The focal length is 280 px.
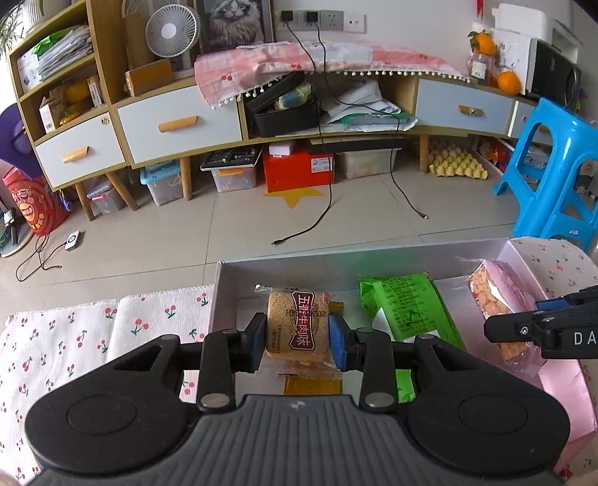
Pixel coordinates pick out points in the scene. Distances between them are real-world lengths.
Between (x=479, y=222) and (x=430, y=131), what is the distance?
0.347 meters

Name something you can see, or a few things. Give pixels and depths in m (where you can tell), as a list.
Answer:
- clear wrapper [298,322]
- shallow silver cardboard box [239,295]: 0.202 m

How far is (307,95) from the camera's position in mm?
666

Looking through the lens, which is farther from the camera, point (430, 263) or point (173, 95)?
point (173, 95)

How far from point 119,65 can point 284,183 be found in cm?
69.2

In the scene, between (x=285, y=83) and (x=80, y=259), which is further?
(x=80, y=259)

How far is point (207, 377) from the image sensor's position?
0.069 m

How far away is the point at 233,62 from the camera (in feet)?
2.035

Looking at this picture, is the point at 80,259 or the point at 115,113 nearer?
the point at 115,113

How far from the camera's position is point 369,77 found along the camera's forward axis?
0.736 metres

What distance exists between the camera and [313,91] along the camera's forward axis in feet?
2.264

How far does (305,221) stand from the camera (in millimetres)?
797

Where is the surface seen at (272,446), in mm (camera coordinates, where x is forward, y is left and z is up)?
(46, 5, -38)

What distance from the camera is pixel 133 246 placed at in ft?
2.523

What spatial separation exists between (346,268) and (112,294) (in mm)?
716

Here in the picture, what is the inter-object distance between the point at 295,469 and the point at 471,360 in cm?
6.5

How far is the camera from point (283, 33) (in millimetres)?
733

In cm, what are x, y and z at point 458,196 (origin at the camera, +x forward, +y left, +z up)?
(85.7, -57.7, 20.4)
